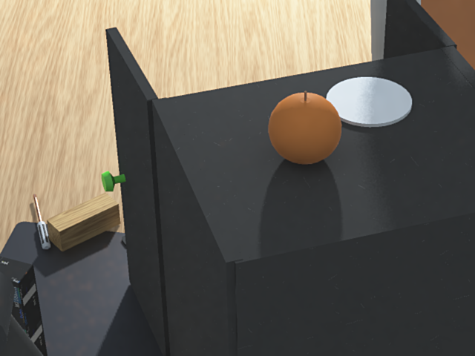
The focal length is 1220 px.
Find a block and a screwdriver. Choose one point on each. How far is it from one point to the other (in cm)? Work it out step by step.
Block: at (83, 222), depth ≈ 179.6 cm
Screwdriver: at (41, 228), depth ≈ 182.2 cm
Offset across the image ≈ 6.6 cm
Depth offset = 182.2 − 179.6 = 2.6 cm
Distance = √(offset across the image² + depth offset²) = √(6.6² + 2.6²) = 7.1 cm
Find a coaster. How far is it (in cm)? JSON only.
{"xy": [369, 101], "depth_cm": 134.3}
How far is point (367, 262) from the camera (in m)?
1.188
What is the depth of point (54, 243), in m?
1.810
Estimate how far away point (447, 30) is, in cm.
303.9
